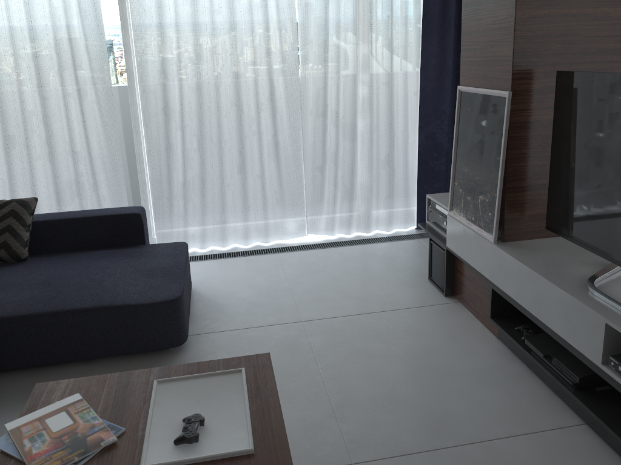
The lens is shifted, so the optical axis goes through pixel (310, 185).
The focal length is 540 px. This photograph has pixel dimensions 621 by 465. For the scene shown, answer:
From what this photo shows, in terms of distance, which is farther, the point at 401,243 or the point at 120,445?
the point at 401,243

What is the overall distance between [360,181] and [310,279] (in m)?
1.02

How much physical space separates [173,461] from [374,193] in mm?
2938

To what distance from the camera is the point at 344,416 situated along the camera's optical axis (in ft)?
6.94

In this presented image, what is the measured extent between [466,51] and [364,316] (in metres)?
1.49

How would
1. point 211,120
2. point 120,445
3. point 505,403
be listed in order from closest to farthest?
point 120,445
point 505,403
point 211,120

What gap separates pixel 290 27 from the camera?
3.74 m

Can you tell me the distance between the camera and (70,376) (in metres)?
2.45

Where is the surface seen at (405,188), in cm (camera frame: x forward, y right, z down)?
(418, 74, 3)

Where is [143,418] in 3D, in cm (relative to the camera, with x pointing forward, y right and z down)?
(163, -51, 71)

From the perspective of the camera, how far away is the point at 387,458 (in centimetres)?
189

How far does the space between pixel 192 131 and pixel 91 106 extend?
70 cm

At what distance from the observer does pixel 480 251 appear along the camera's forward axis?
2625mm

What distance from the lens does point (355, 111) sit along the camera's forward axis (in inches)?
155

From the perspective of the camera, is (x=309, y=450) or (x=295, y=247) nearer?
(x=309, y=450)

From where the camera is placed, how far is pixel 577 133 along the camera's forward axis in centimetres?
216

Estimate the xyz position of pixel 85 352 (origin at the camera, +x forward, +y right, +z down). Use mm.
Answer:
(2511, -1056, 788)

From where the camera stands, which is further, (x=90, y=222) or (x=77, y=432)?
(x=90, y=222)

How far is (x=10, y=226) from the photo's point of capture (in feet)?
9.85

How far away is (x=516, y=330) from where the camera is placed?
2451 mm

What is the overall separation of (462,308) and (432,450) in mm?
1141

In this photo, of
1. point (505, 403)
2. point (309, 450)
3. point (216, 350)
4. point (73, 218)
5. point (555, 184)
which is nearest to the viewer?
point (309, 450)

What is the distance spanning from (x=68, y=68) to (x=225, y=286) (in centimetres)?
181
